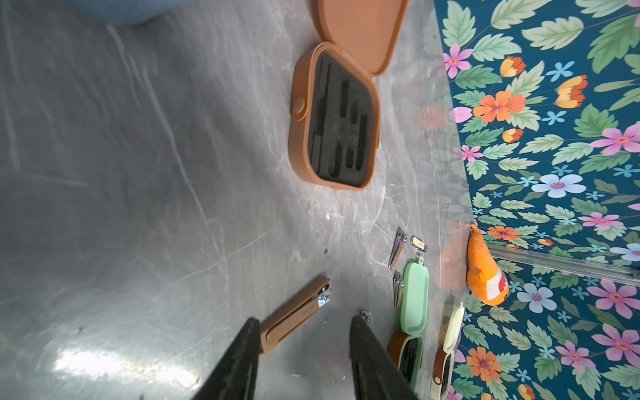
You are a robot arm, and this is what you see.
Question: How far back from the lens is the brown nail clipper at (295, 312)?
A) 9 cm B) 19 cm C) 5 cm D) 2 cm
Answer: B)

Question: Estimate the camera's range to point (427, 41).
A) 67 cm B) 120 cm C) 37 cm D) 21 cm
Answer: C)

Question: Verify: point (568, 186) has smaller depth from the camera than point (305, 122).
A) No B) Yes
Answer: A)

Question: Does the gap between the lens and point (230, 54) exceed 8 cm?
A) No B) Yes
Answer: B)

